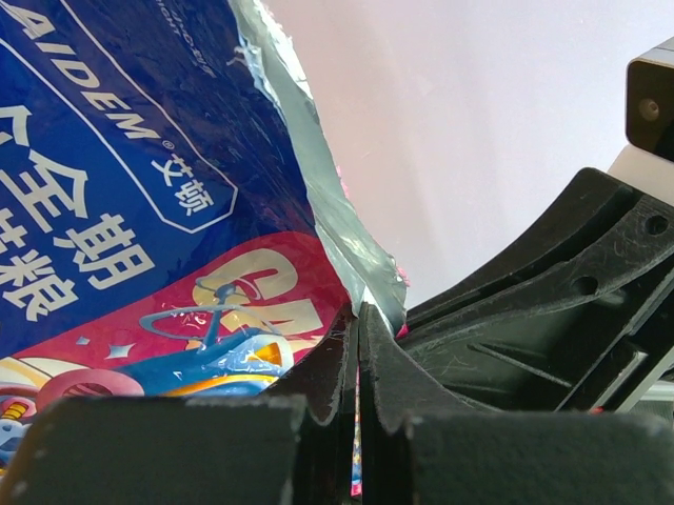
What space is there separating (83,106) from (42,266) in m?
0.053

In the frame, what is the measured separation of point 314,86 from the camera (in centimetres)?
57.3

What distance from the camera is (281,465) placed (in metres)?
0.031

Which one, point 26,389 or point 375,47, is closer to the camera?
point 26,389

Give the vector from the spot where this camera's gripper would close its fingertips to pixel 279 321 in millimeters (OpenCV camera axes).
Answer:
(-27, 5, 9)

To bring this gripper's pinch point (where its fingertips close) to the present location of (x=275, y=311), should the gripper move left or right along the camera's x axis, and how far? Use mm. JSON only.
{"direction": "left", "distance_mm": 28}

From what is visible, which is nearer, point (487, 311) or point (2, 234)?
point (2, 234)

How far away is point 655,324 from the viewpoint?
0.542ft

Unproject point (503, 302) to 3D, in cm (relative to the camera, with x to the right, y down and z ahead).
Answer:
(6.0, 1.8, 15.9)

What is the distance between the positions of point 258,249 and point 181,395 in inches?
2.53

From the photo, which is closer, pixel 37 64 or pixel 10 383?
pixel 37 64

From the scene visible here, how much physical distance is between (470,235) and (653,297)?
519mm

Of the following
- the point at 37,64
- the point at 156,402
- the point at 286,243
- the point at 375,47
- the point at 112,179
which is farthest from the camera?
the point at 375,47

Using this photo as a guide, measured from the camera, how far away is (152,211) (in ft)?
0.403

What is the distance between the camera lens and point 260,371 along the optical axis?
0.166m

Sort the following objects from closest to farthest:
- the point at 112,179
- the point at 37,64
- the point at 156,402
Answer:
the point at 156,402, the point at 37,64, the point at 112,179

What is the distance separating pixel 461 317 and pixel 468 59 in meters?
0.438

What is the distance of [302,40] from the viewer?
540 mm

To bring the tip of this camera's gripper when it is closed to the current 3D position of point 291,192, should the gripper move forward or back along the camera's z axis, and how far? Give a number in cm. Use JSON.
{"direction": "back", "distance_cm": 2.8}

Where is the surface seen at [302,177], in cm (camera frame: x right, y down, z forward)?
(-0.8, -1.9, 11.3)

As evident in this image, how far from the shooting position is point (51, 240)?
12.6 cm

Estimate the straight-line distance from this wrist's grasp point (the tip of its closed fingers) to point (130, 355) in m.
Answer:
0.076

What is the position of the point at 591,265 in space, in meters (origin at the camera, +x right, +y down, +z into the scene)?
(0.090, 0.005, 0.156)

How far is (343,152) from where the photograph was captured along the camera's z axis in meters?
0.623

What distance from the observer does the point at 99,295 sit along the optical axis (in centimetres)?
13.7

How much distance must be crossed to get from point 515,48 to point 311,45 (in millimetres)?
233

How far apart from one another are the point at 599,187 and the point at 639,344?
0.062 meters
